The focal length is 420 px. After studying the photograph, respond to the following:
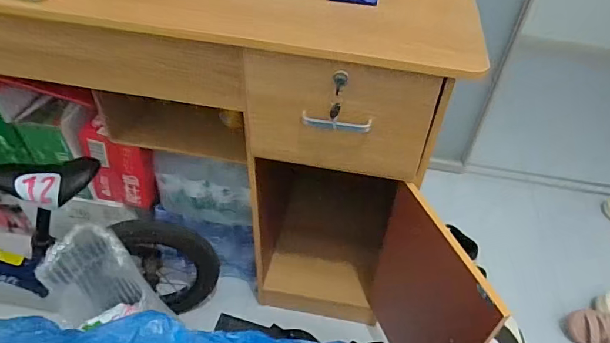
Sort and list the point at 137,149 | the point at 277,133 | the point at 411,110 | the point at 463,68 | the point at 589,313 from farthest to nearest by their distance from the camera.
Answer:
the point at 589,313
the point at 137,149
the point at 277,133
the point at 411,110
the point at 463,68

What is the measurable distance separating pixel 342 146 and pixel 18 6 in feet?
1.558

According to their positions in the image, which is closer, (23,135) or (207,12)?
(207,12)

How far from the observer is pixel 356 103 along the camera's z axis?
568 millimetres

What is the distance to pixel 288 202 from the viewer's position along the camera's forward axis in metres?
1.035

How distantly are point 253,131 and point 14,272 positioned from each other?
0.598 metres

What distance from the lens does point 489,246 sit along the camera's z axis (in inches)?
53.42

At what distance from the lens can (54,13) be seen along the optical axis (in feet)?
1.864

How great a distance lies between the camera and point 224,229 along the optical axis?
981 mm

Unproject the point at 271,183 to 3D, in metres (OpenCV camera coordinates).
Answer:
(-0.080, 0.029, 1.029)

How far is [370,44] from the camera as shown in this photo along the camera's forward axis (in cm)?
54.1

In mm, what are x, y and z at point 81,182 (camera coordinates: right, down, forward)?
(-382, 19, 747)

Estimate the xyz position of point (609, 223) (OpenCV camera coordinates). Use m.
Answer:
(0.922, 0.157, 1.216)

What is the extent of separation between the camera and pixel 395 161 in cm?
63.7

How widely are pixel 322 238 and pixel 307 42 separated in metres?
0.592

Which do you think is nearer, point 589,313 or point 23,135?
point 23,135

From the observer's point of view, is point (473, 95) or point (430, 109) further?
point (473, 95)

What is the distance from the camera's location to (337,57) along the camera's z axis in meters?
0.534

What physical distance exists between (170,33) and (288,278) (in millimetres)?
651

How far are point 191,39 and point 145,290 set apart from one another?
0.438 meters

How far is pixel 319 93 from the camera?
57.5 cm

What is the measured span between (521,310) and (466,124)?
1.961 feet

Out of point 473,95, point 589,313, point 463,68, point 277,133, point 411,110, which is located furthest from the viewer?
point 473,95
